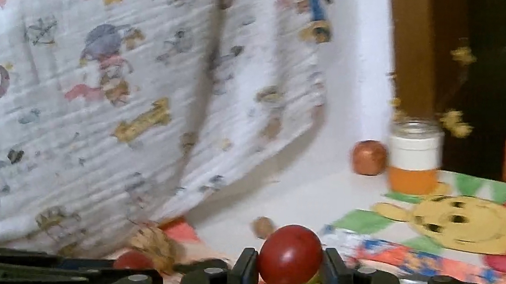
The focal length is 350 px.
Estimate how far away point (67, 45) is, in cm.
26.7
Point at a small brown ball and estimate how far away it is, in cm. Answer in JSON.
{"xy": [369, 154], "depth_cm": 57.3}
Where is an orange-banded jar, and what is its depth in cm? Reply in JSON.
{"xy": [415, 144], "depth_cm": 46.8}
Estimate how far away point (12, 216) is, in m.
0.261
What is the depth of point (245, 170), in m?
0.452
